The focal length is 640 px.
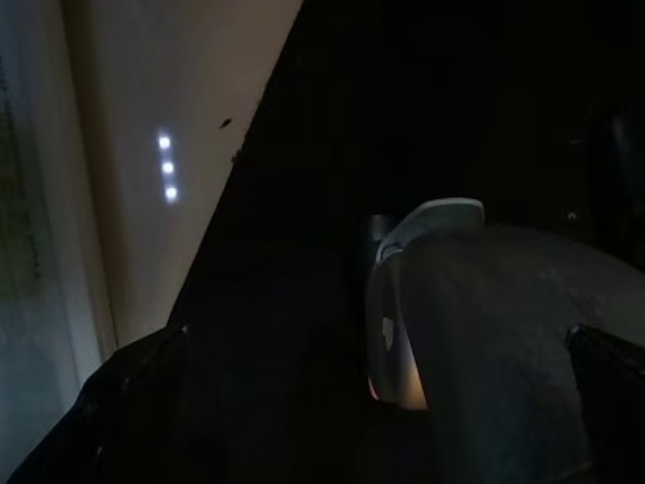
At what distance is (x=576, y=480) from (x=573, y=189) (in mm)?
541

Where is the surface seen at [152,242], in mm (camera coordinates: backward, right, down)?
(-585, -156, 1)

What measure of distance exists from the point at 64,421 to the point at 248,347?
54.3 centimetres

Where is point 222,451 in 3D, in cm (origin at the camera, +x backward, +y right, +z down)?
(-62.8, -10.0, 21.0)

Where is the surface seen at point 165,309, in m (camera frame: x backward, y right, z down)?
(-0.597, -0.148, 0.063)

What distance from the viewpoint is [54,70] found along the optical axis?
502mm

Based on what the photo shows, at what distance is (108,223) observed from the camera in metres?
0.57

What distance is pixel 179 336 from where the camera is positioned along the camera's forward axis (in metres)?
0.11

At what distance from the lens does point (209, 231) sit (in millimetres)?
595

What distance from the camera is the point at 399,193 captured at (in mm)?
605

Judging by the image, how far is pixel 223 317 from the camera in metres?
0.61

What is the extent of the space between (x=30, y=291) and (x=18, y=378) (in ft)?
0.21

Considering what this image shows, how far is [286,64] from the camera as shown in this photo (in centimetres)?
58.8

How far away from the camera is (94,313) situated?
0.54 meters

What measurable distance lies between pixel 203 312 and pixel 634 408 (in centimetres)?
54.3

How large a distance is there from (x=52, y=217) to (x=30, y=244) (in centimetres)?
3.6

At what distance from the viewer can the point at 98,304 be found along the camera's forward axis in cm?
55.1

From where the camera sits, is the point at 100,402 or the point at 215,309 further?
the point at 215,309

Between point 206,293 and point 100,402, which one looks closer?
point 100,402

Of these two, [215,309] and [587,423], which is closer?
[587,423]

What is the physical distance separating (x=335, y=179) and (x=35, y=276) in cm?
27.7
